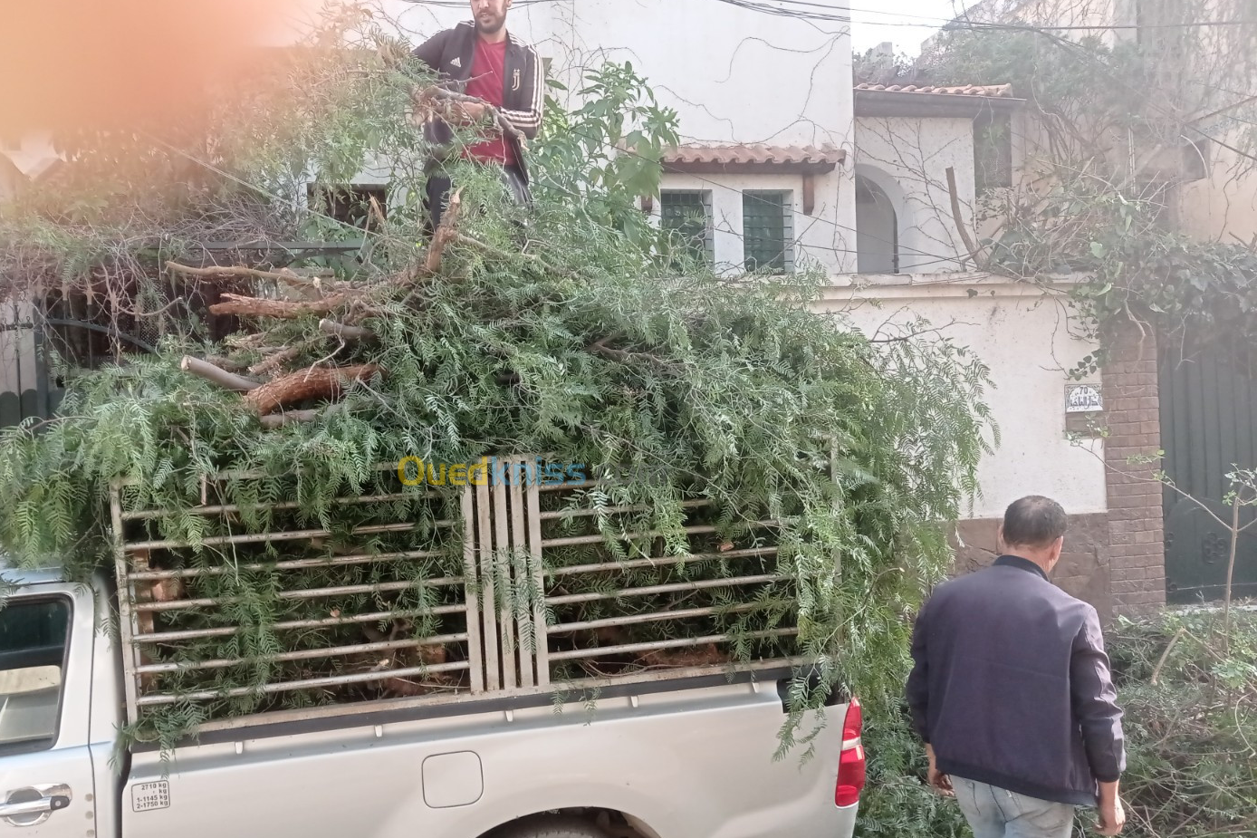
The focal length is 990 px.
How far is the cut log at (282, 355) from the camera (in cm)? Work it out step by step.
Opposite edges: (249, 374), (309, 342)
Physical span ≈ 24.2 cm
Span in pixels = sqrt((309 - 249)^2 + (374 - 342)^2) = 68 px
Depth = focal length * physical span / span in pixels = 990 * 24.2 / 68 = 352.3 cm
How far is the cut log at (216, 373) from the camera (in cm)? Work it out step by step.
Opposite edges: (182, 358), (256, 388)
Physical span ≈ 26.9 cm
Span in pixels = sqrt((256 - 182)^2 + (388 - 358)^2) = 80 px
Depth = focal length * physical span / span in pixels = 990 * 26.9 / 80 = 332.9 cm
